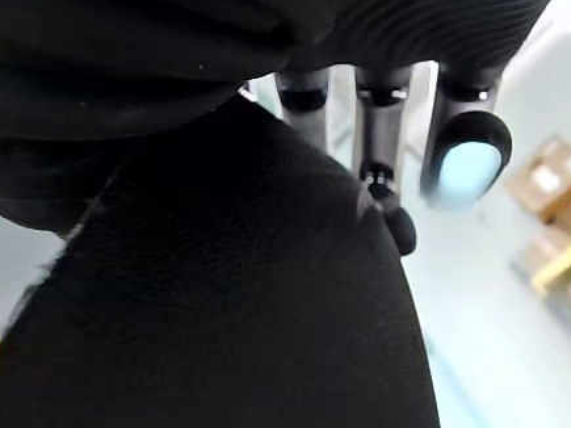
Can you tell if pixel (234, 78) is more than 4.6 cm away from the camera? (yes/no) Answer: Yes.
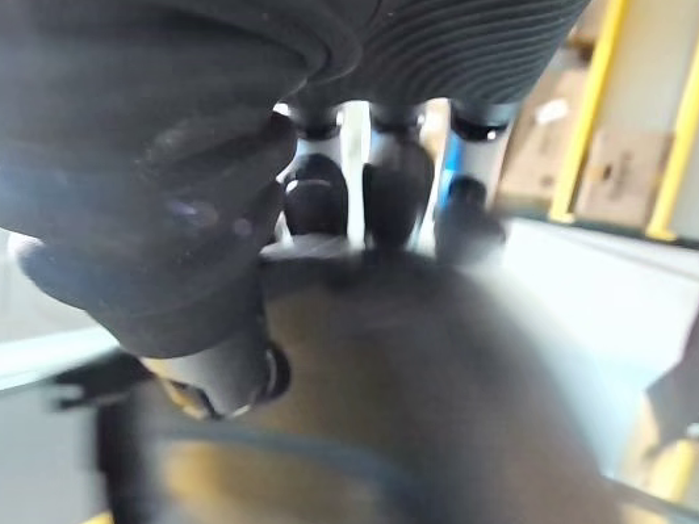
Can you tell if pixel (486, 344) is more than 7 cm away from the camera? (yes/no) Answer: Yes.
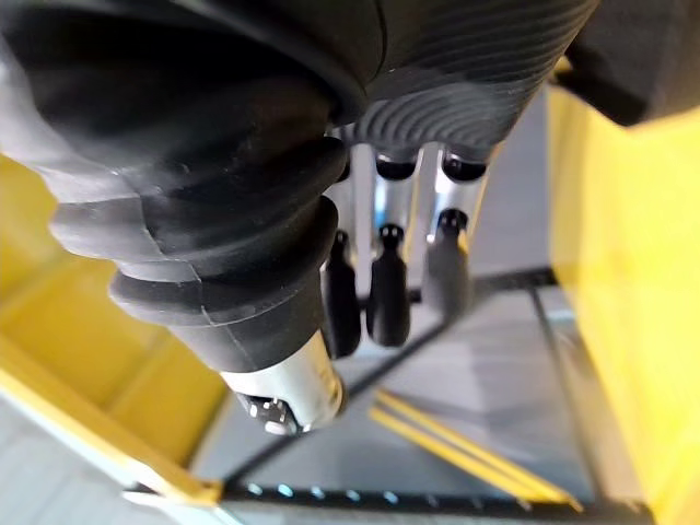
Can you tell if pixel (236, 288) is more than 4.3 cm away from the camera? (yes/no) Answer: Yes.
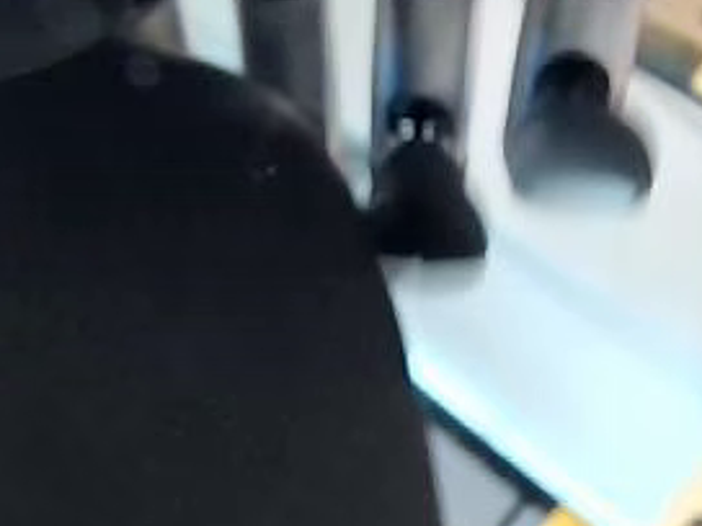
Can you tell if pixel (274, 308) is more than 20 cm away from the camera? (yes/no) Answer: No.
